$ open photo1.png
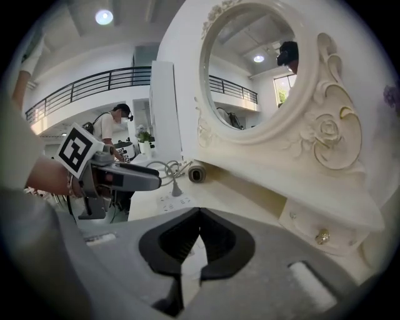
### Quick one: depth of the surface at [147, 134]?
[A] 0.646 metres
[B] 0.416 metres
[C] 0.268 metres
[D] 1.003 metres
[D]

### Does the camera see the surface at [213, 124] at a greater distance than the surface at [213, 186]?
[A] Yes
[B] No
[A]

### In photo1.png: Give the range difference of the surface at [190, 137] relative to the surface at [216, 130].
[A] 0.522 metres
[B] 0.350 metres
[B]

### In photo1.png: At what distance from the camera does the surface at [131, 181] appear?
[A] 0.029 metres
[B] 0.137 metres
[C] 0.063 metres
[B]

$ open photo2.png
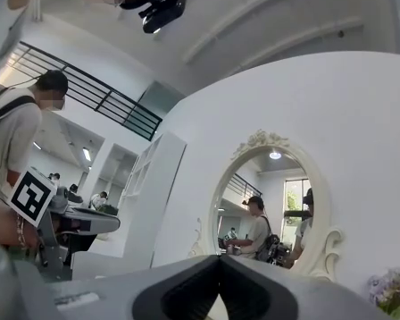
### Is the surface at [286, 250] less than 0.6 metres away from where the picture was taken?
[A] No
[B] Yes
[B]

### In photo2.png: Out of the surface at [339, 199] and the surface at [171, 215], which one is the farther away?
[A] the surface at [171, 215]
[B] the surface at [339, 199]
[A]

